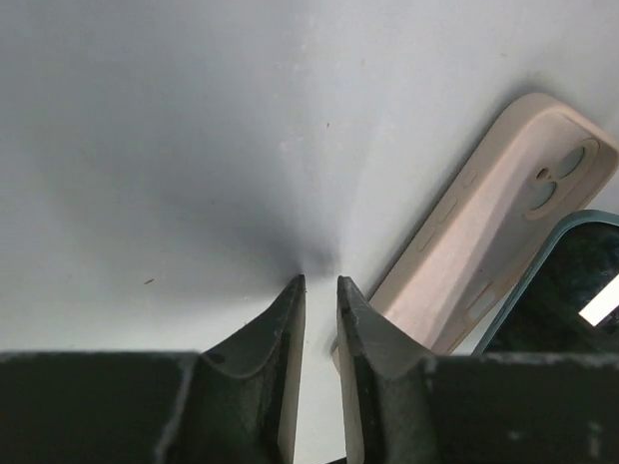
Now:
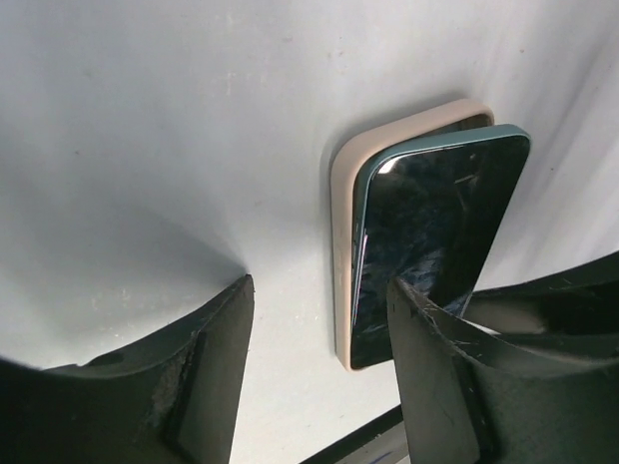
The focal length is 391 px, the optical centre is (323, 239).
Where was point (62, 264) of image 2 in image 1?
[283, 219]
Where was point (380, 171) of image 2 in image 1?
moved
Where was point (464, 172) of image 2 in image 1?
moved
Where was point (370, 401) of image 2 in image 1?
hidden
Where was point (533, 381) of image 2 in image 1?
on the gripper
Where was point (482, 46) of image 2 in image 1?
out of view
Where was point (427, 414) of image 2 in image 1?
on the gripper
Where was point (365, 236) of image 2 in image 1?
moved
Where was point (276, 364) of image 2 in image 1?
hidden
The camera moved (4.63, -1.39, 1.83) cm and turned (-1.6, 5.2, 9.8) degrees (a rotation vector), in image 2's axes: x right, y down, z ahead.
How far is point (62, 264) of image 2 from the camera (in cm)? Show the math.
In image 1: (283, 219)
Lens distortion: small
Without the rotation = (283, 219) rotated by (1.6, -5.2, -9.8) degrees = (243, 218)
Disparity in x = 243 − 62 = 181 px
Pixels from centre = 243 − 323 = -80 px
Depth = (focal length × move right − pixels from centre × move ahead) ÷ disparity = (391 × 4.63 − (-80) × 1.83) ÷ 181 = (1810.33 − (-146.4)) ÷ 181 = 1956.73 ÷ 181 = 10.8 cm
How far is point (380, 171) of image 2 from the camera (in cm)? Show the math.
In image 1: it moved, so can't triangulate
Depth ≈ 13.6 cm
